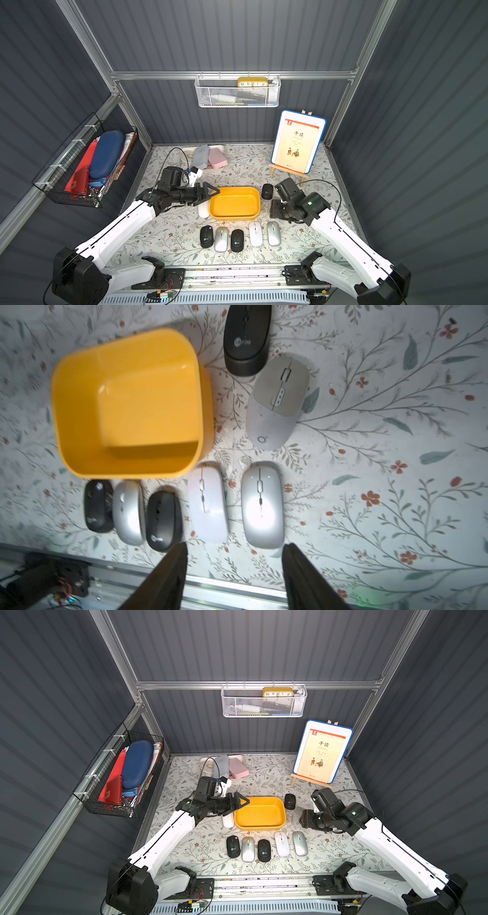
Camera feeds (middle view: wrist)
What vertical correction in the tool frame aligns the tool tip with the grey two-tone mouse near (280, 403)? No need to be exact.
48 mm up.
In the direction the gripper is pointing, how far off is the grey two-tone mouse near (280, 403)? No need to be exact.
144 mm.
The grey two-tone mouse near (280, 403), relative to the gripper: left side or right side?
Right.
